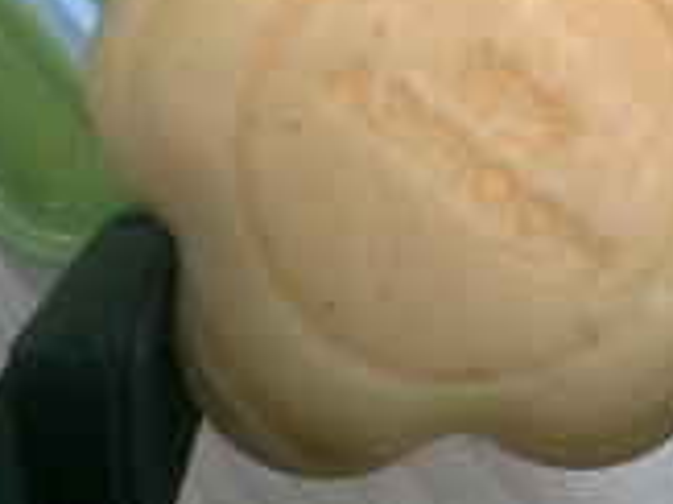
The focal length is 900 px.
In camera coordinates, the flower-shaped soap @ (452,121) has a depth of 2.7 inches.
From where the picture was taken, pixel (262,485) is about 6.9 inches away.
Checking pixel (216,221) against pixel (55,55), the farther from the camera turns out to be pixel (55,55).
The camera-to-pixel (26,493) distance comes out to 2.5 inches.
